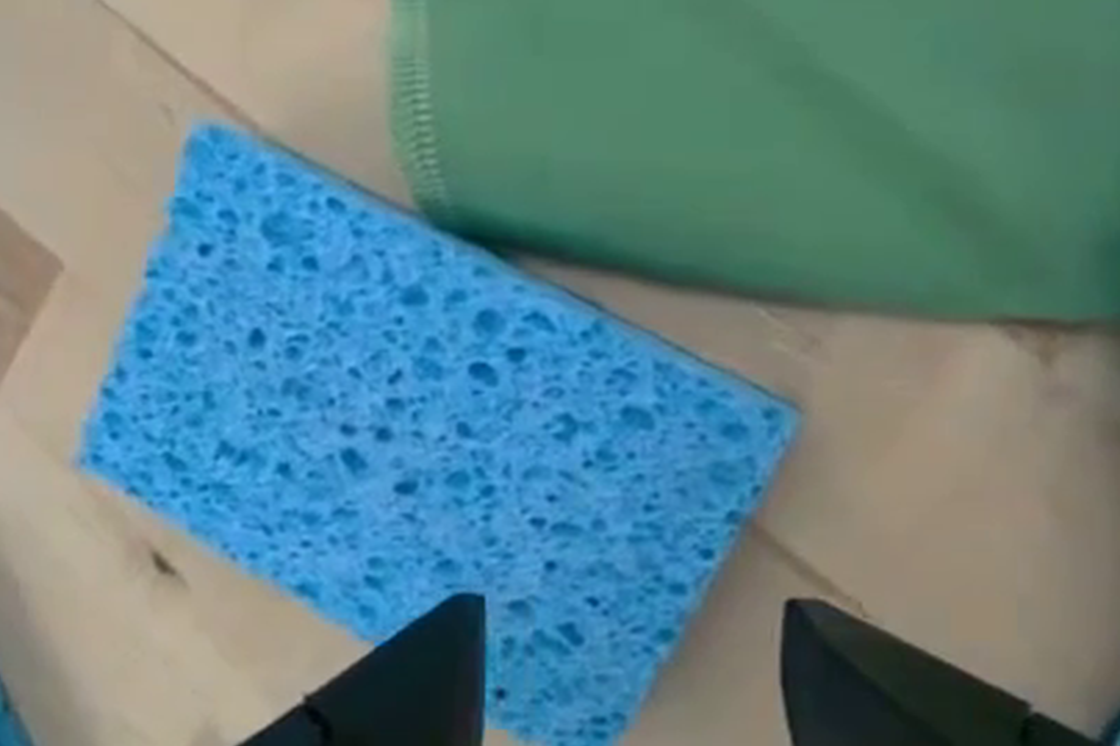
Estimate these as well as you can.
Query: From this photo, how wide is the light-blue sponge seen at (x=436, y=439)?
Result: Approx. 2.4 in
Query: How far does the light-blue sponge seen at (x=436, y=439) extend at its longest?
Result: Approx. 4.0 in
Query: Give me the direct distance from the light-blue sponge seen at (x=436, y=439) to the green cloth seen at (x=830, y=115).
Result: Approx. 2.9 in
